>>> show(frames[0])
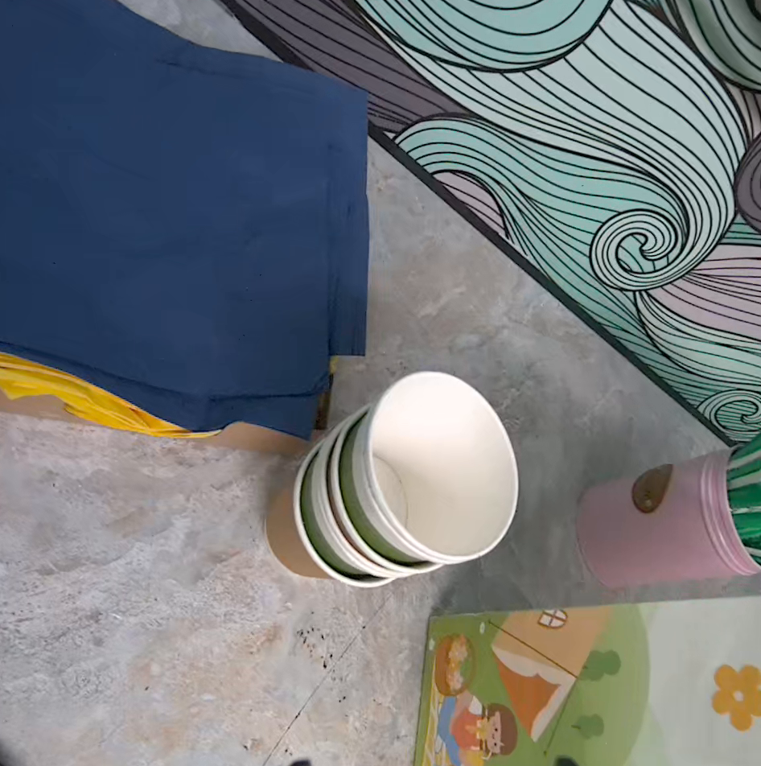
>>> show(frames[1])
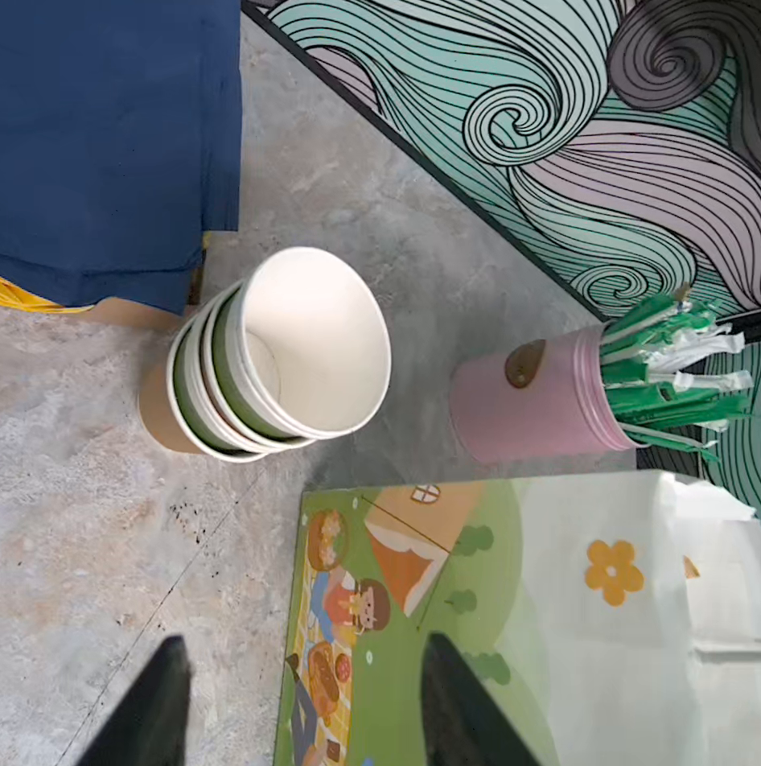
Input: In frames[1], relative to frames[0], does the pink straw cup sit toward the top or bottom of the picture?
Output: top
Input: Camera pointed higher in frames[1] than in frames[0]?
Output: no
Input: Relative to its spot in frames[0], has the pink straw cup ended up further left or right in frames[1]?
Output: left
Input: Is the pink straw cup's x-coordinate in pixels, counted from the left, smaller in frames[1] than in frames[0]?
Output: yes
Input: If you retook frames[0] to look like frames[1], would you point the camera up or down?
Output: down
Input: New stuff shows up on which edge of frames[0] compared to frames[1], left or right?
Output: left
